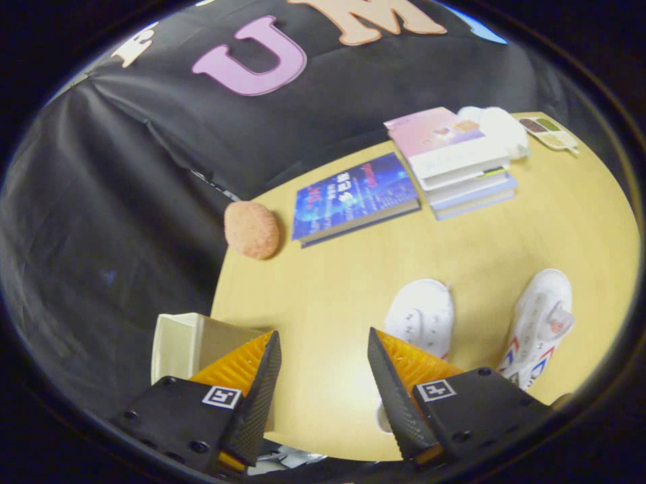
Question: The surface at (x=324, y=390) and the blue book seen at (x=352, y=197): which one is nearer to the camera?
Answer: That's the surface at (x=324, y=390).

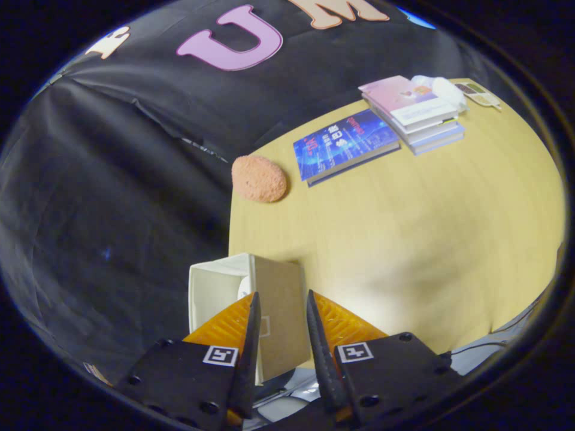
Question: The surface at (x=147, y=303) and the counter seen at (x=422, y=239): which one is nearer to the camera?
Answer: That's the counter seen at (x=422, y=239).

